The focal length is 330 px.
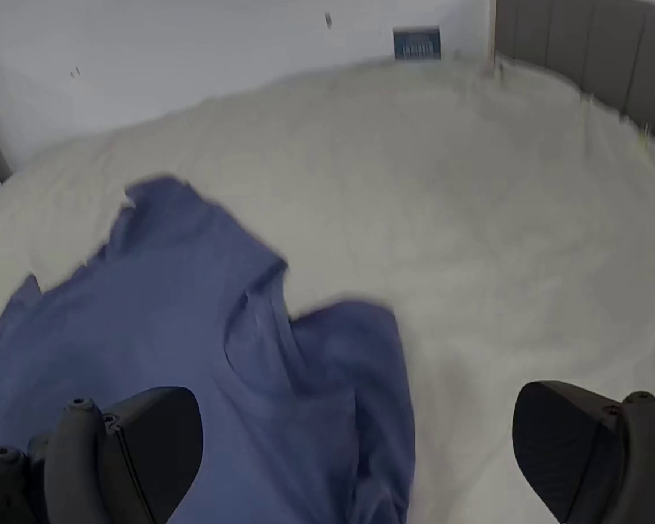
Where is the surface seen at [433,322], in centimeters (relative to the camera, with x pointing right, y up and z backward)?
(10.0, -5.9, -29.7)

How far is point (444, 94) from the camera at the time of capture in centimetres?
66.6

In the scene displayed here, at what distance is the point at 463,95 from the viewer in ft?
2.115

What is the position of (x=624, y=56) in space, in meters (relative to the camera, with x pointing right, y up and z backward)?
(0.603, 0.412, -0.380)

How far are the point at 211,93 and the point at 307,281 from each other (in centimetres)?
100.9

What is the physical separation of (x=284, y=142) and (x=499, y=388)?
0.543 metres

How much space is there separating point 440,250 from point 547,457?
304 millimetres

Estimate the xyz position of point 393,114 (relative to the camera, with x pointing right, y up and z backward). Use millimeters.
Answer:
(134, 305, -618)

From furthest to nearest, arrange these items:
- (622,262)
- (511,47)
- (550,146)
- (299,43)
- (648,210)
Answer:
(299,43)
(511,47)
(550,146)
(648,210)
(622,262)

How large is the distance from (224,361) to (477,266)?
0.911 ft

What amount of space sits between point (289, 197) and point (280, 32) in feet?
2.698

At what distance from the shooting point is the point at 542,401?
0.249 ft

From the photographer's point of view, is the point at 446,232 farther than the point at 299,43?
No

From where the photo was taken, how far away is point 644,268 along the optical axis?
0.878 ft

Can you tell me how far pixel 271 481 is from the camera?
209 millimetres

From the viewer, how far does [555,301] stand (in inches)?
11.00

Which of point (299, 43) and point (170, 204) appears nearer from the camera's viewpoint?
point (170, 204)

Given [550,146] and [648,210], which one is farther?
[550,146]

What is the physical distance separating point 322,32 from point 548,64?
2.410 feet

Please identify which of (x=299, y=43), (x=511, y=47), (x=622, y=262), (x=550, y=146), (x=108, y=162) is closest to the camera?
(x=622, y=262)

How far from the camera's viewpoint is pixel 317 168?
50.6 centimetres

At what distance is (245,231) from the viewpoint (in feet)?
1.341

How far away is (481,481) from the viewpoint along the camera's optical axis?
0.192 meters
